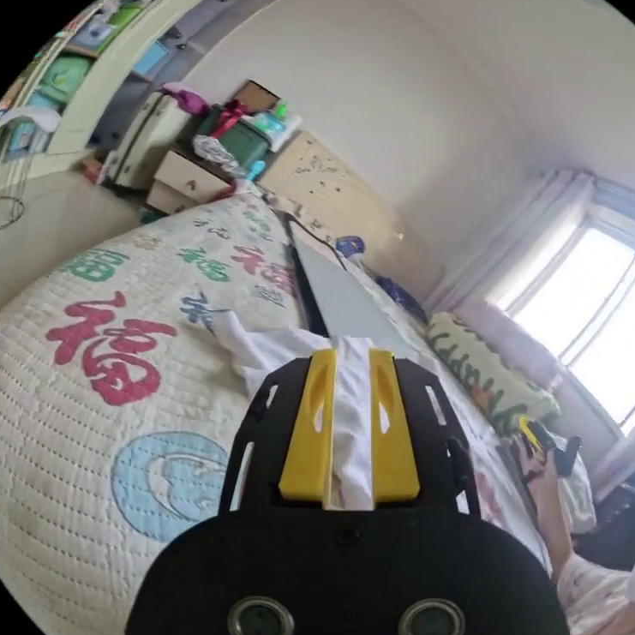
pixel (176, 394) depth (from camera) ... 7.6in
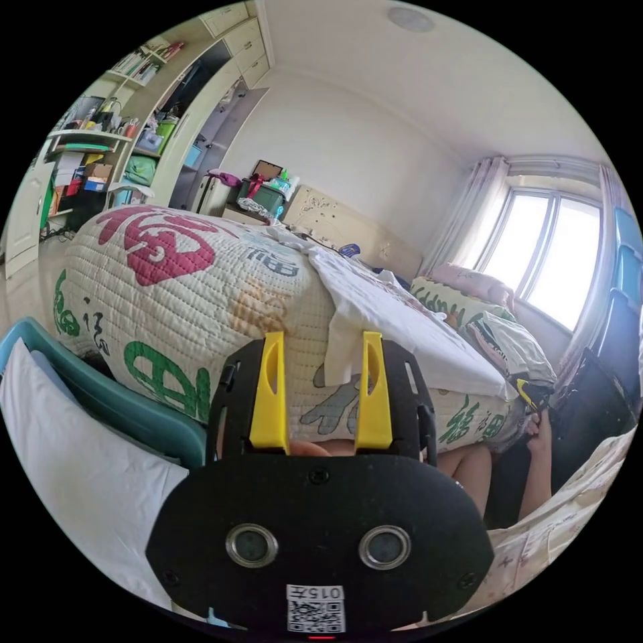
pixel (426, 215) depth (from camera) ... 91.6in
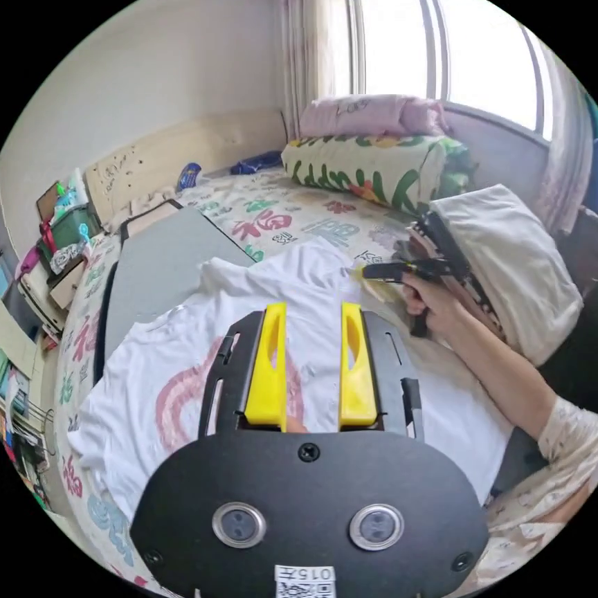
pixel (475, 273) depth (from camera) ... 10.4in
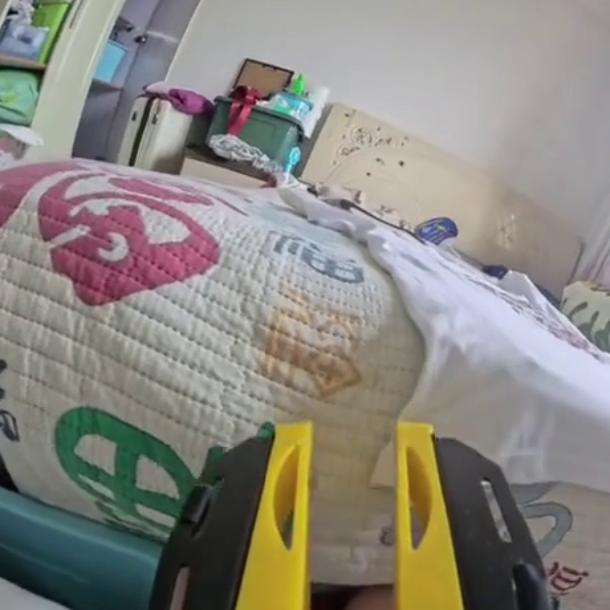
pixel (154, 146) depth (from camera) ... 83.3in
